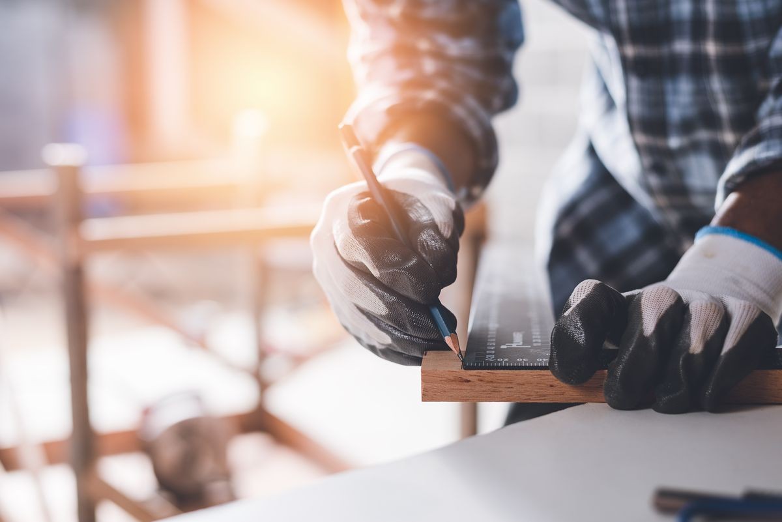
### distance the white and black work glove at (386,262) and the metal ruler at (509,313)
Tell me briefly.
~14.0 cm

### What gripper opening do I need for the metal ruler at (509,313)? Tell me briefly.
That'd be about 6.3 cm.

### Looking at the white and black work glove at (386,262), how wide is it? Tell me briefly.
Probably around 10.0 cm.

